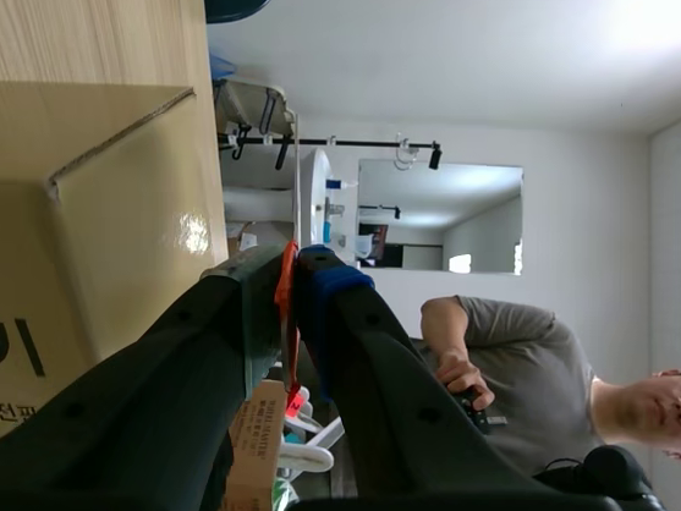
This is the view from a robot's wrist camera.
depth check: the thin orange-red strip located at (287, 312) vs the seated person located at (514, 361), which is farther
the seated person

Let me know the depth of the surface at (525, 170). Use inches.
98.6 in

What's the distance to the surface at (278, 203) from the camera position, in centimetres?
233.9 cm

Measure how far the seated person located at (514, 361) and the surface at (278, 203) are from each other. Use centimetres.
158.1 cm

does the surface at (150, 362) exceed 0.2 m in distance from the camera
no

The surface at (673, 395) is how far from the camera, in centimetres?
87.4 cm

